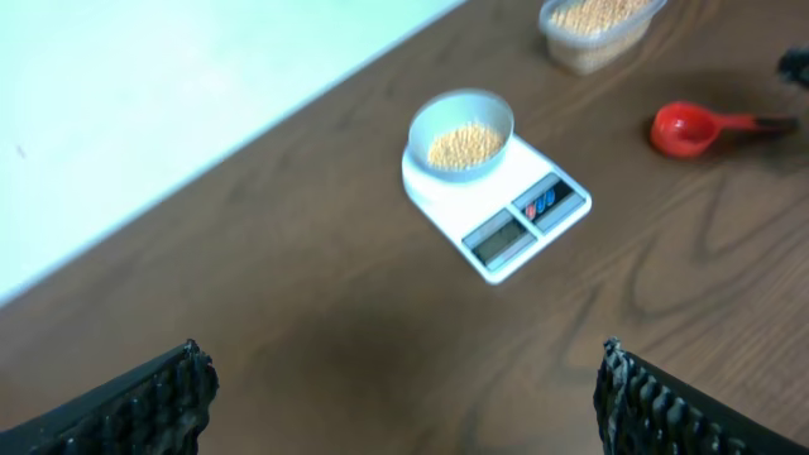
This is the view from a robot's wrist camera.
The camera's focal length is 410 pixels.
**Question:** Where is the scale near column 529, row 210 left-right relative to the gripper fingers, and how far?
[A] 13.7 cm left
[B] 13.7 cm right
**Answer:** B

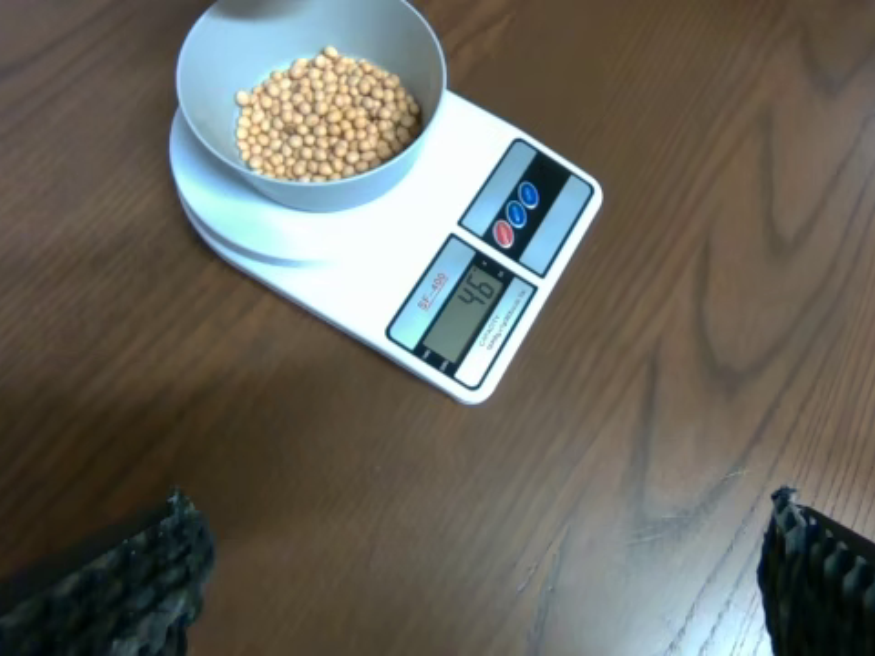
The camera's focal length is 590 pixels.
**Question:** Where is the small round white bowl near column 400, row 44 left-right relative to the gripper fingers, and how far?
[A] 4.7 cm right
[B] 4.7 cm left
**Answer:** B

